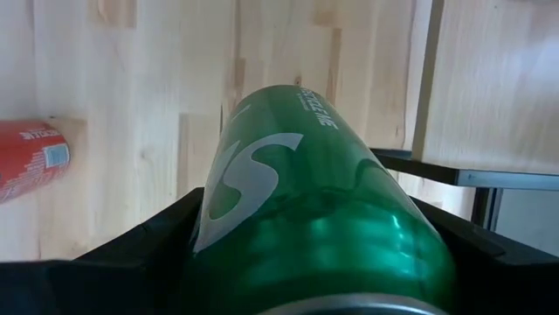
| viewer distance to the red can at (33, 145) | 0.230 m |
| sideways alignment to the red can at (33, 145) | Left by 0.211 m |
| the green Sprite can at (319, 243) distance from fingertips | 0.053 m |
